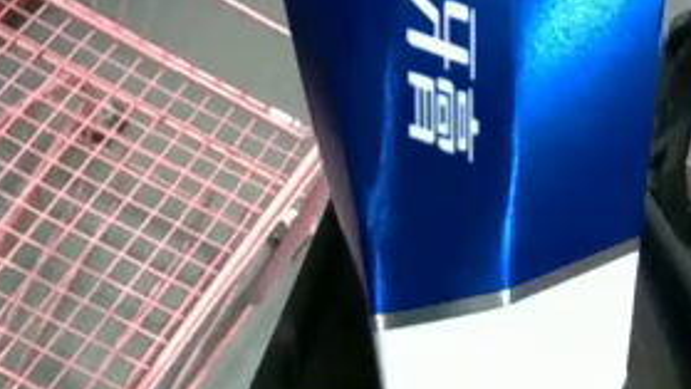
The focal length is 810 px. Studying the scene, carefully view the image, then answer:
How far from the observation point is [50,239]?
1.29 metres

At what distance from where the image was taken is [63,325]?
4.004 ft

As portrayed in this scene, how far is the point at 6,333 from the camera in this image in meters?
1.19

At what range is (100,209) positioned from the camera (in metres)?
1.33

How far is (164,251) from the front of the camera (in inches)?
52.11

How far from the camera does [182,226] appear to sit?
133.7 centimetres
